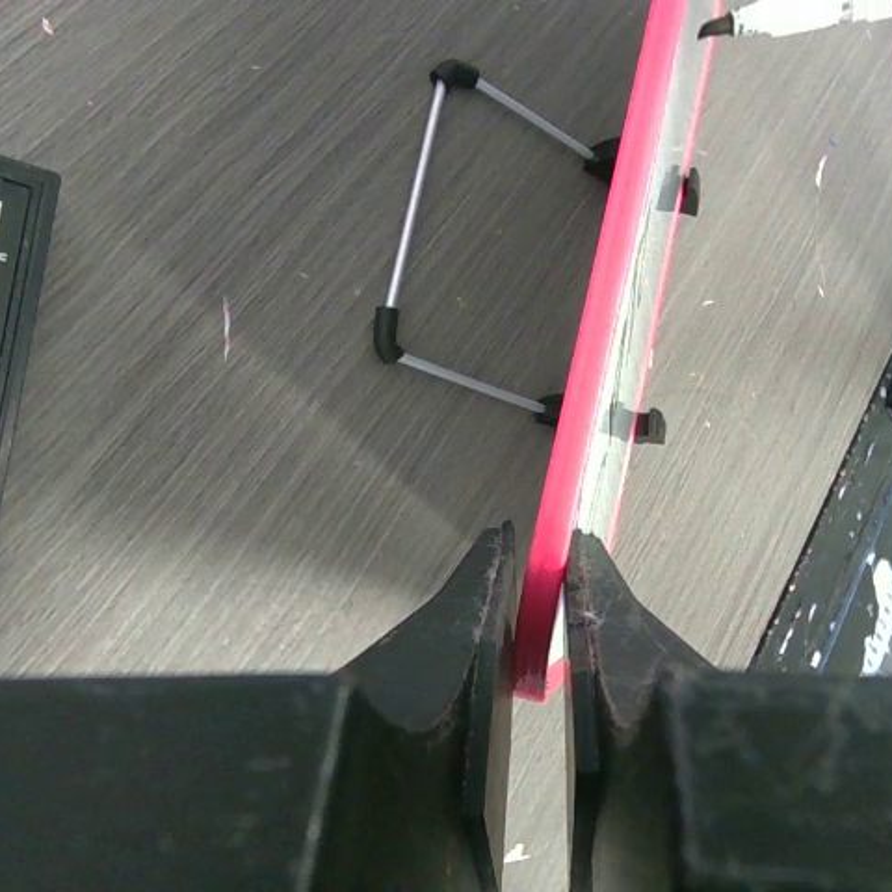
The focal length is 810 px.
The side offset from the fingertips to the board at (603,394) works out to 1.2cm right.
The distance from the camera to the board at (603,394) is 13.6cm.
